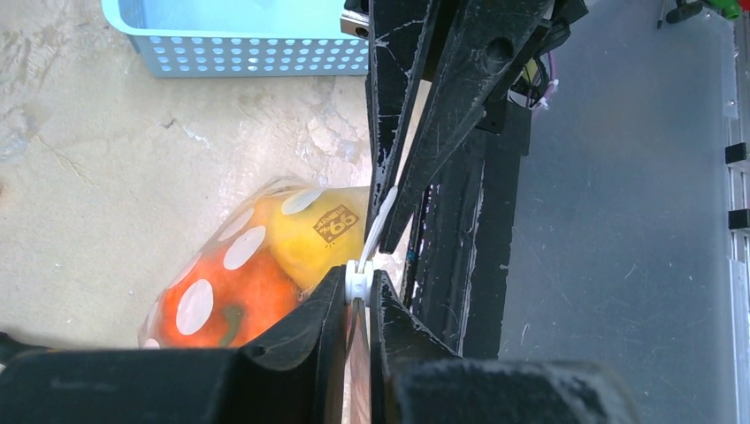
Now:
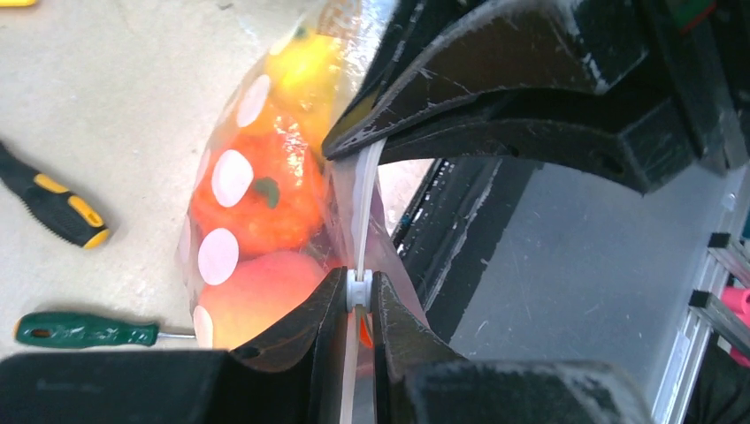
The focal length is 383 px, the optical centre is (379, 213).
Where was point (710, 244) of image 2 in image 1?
[728, 159]
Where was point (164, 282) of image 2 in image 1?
hidden
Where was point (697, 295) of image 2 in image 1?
[734, 216]
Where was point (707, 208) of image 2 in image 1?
[711, 125]
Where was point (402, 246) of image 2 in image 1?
[417, 282]
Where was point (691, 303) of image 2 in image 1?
[731, 226]
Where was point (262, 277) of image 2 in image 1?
hidden
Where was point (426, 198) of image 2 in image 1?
[424, 227]
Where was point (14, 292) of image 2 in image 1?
out of view
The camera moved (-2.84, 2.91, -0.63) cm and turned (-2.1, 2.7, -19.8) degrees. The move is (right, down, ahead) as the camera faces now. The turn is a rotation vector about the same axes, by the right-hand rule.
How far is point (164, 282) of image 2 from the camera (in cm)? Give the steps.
Same point in image 1: hidden, so can't triangulate
Estimated depth ≈ 32.2 cm
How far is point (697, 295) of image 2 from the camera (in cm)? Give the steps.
Same point in image 1: (734, 216)
Lens distortion: small
Without the rotation = (734, 216) rotated by (2.1, -2.7, 19.8) degrees = (682, 314)
Disparity in y = 314 - 295 = 19 px
Pixels from centre = 314 - 213 = 101 px
Depth = (focal length · move down - pixels from centre · move ahead) / disparity = (383 · 2.91 - 101 · (-0.63)) / 19 = (1114.53 - (-63.63)) / 19 = 1178.16 / 19 = 62.0 cm
